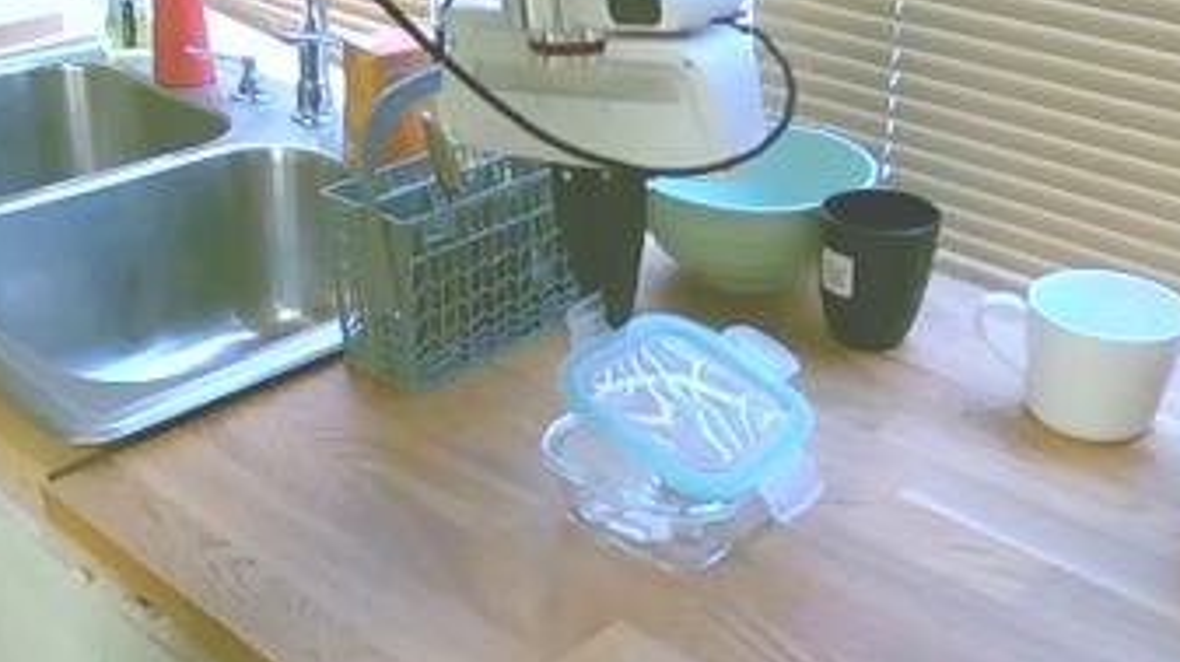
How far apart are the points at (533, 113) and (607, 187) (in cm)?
5.8
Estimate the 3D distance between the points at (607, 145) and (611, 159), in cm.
0.8
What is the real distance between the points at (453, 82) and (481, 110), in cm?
2.5
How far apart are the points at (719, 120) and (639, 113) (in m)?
0.052
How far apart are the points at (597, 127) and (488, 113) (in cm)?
8.0
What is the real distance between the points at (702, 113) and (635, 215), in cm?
10.0
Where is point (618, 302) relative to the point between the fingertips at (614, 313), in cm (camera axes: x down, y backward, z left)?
-0.5, 1.7, -0.2
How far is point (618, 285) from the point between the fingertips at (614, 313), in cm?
2.8
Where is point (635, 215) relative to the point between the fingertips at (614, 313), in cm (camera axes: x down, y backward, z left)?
-5.3, 3.6, -1.1
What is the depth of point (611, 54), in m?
0.700
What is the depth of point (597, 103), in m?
0.723
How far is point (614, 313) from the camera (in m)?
0.786
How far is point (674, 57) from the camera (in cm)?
67.2
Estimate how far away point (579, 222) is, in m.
0.775
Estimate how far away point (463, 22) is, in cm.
76.3
